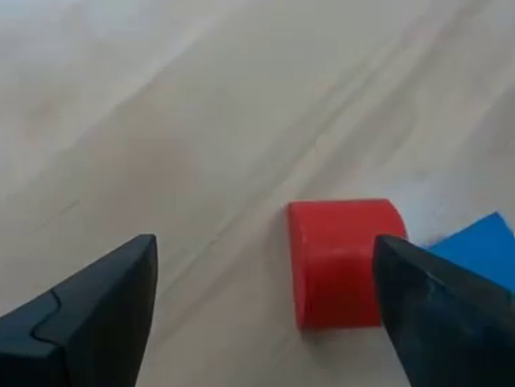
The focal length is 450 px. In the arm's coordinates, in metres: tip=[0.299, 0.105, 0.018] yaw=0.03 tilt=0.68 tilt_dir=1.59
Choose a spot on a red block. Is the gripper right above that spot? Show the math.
Red block: pixel (343, 260)
Going straight down, the gripper lands at: (262, 274)
Error right in the image ≈ 0.021 m
Error up in the image ≈ 0.000 m
Image right, in the arm's axes = (cos(yaw), sin(yaw)) = (cos(0.03), sin(0.03)) = (1.000, 0.030)
Image up, in the arm's axes = (-sin(yaw), cos(yaw)) = (-0.030, 1.000)
Move = error right * image right + error up * image up = 0.021 * (1.000, 0.030) + 0.000 * (-0.030, 1.000) = (0.021, 0.001) m
Target = tip + move = (0.299, 0.105) + (0.021, 0.001) = (0.320, 0.106) m
Distance to move = sqrt(0.021^2 + 0.001^2) = 0.021 m
Lined up (within 0.02 m)? 0.021 >= 0.02, so no
